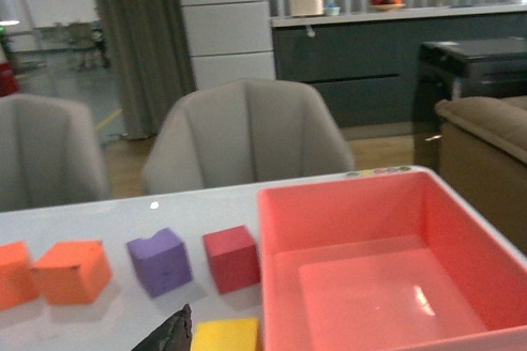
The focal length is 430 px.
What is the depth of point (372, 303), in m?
0.522
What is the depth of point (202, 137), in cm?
103.8
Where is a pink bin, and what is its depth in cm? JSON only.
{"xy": [405, 319], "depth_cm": 49.4}
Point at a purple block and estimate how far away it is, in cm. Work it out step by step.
Pixel: (160, 257)
Edge pixels: (152, 237), (171, 289)
Span in the image = √((171 − 152)² + (289 − 237)²) = 55 px
Physical span ≈ 7.2 cm
Distance = focal length × physical span / span in the image = 430 × 7.2 / 55 = 56.3 cm
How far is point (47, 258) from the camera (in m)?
0.542
